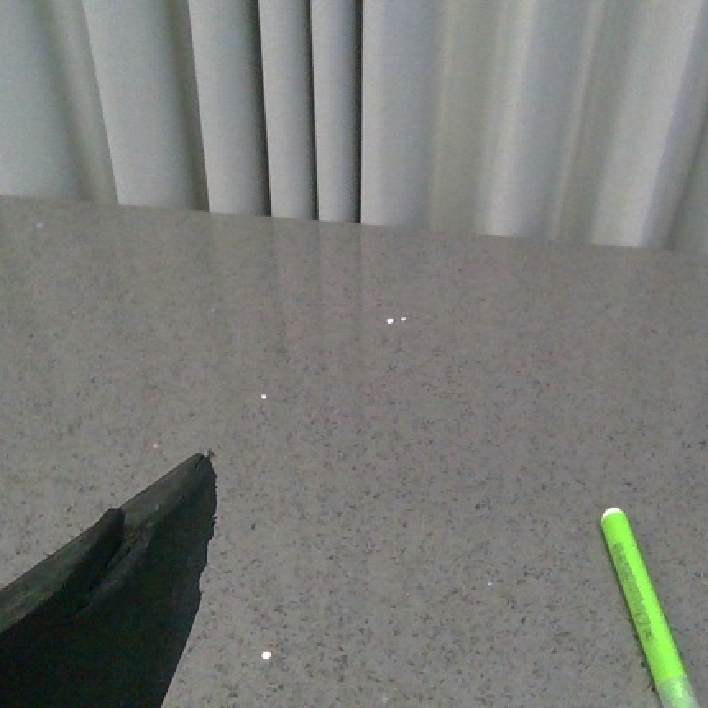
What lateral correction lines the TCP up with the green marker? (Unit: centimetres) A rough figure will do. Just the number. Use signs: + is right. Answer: +10
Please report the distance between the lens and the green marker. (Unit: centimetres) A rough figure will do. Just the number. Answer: 31
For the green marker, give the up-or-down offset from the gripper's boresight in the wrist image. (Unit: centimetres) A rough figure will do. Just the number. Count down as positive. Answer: +20
